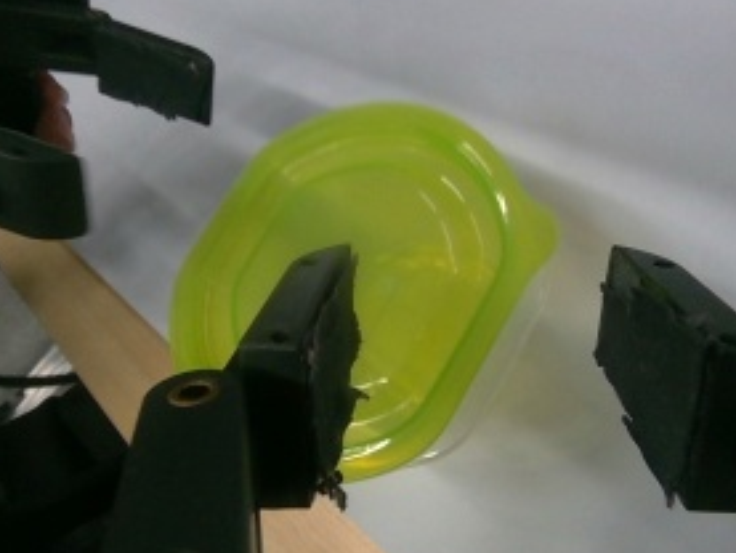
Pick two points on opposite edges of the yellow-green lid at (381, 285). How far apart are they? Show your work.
True span: about 10.3 cm
Opposite edges: (235, 187), (504, 368)
Apparent span = sqrt((504 - 235)^2 + (368 - 187)^2) = 324 px
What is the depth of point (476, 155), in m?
0.14
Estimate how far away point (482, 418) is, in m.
0.18
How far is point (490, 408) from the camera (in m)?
0.18
